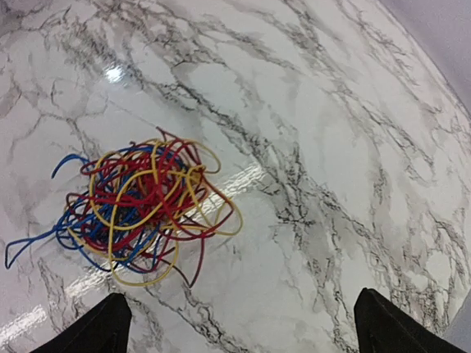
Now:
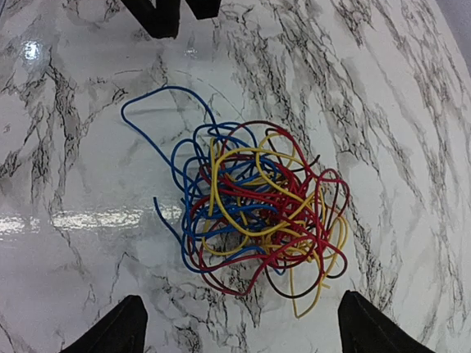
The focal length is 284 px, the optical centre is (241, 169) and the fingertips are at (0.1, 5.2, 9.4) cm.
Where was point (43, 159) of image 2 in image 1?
out of view
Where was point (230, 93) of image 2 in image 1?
[65, 74]
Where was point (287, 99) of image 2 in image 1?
[112, 53]
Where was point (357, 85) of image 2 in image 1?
[177, 10]
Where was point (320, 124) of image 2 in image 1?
[147, 55]
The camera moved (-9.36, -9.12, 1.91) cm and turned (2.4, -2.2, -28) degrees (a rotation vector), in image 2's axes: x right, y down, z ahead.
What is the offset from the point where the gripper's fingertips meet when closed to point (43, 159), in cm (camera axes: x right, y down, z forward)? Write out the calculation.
In image 1: out of view, so can't triangulate
Estimated depth ≈ 16.8 cm
Right of the camera ≈ -14.0 cm
Down from the camera ≈ -0.7 cm
From the fingertips = (right, down, depth) − fingertips = (-14.0, -0.7, 16.8) − (0.1, 5.2, 9.4) = (-14.1, -5.9, 7.4) cm
Between the fingers? no
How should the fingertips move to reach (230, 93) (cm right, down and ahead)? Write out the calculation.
In image 1: (65, 74)
Lens distortion: too large to triangulate
Estimated depth ≈ 22.4 cm
Right of the camera = (x − centre x) × depth ÷ focal length = (230 − 241) × 22.4 ÷ 284 = -0.9 cm
Down from the camera = (y − centre y) × depth ÷ focal length = (93 − 169) × 22.4 ÷ 284 = -6.0 cm
From the fingertips = (right, down, depth) − fingertips = (-0.9, -6.0, 22.4) − (0.1, 5.2, 9.4) = (-1.0, -11.2, 13.0) cm
Between the fingers? no
